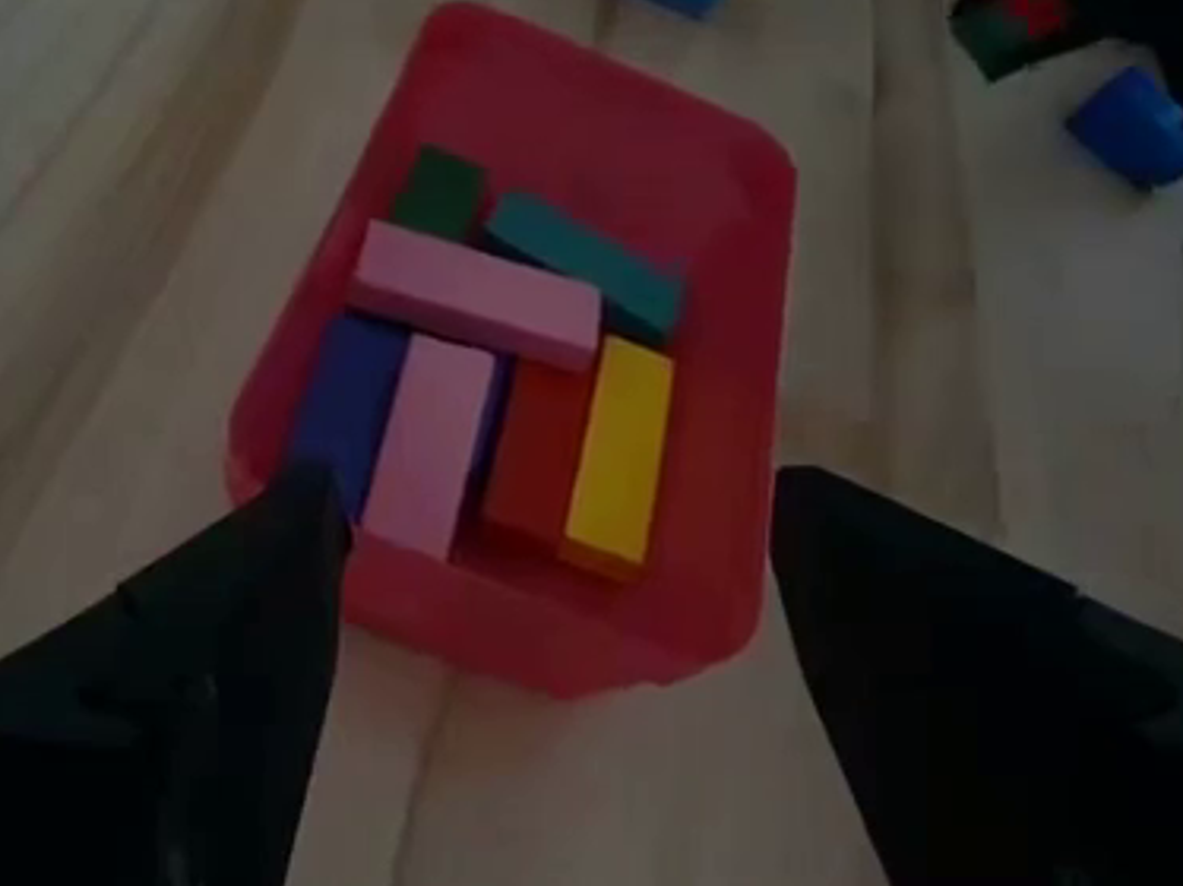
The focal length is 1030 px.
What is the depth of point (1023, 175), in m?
0.487
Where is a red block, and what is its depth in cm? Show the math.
Location: (529, 479)
Edge pixels: (499, 450), (576, 466)
Span in pixels = √((576 - 499)² + (466 - 450)²) = 79 px
Real span ≈ 2.4 cm
Distance = focal length · real span / span in pixels = 1030 · 2.4 / 79 = 31.3 cm
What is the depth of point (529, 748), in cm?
26.9
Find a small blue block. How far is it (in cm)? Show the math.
Location: (1127, 124)
Edge pixels: (1097, 91), (1182, 176)
Span in pixels = √((1182 - 1097)² + (176 - 91)²) = 120 px
Real span ≈ 6.0 cm
Distance = focal length · real span / span in pixels = 1030 · 6.0 / 120 = 51.5 cm
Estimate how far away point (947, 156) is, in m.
0.476
